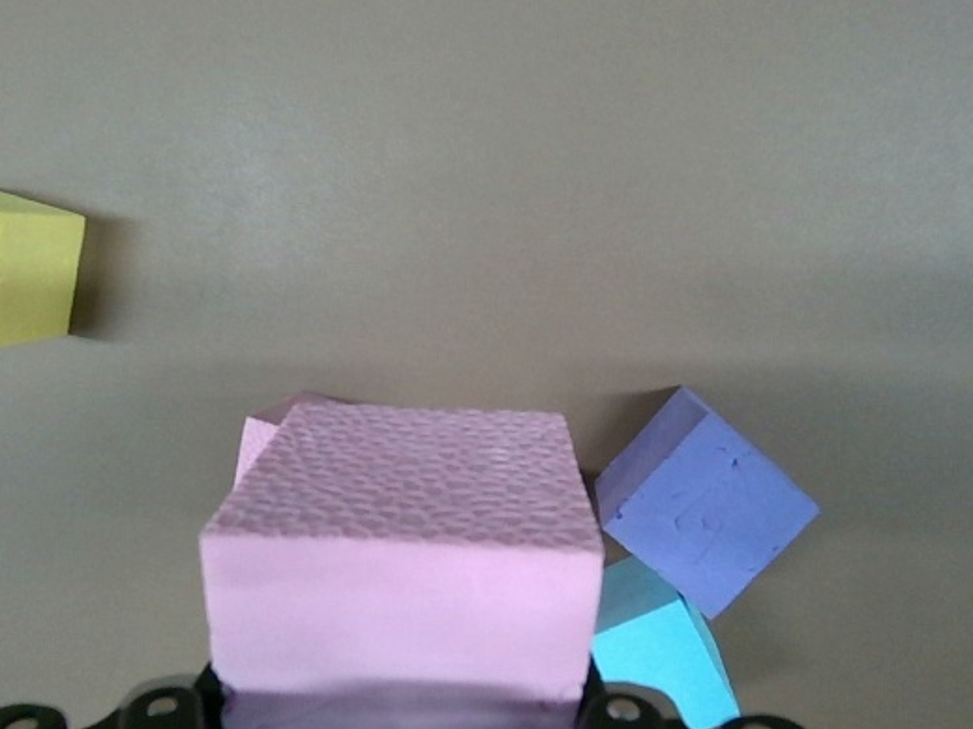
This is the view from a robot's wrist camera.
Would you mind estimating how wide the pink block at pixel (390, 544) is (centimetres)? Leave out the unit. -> 5.8
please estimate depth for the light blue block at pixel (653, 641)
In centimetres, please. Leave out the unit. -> 29.6
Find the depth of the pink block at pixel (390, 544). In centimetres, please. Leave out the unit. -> 10.4
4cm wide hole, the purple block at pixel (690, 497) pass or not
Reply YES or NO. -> NO
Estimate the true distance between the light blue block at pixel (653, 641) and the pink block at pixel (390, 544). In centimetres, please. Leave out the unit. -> 22.7
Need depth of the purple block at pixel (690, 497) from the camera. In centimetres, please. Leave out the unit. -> 28.1
